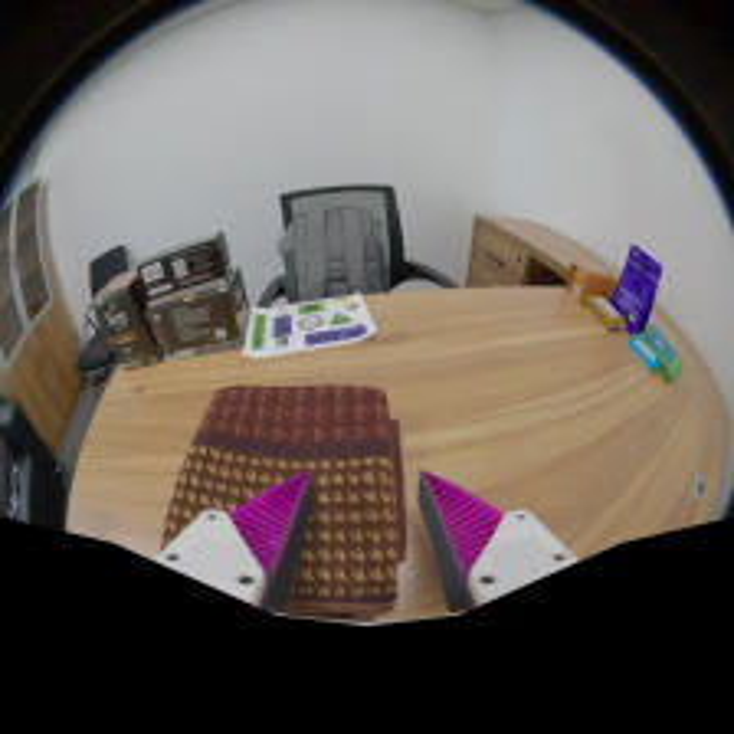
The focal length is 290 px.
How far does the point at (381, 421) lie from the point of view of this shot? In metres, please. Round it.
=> 0.26 m
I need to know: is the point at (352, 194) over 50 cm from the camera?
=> yes
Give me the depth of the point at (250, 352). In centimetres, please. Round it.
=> 38 cm
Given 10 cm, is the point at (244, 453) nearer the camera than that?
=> no
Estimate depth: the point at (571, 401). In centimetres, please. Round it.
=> 30 cm
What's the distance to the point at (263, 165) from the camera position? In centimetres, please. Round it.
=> 109 cm
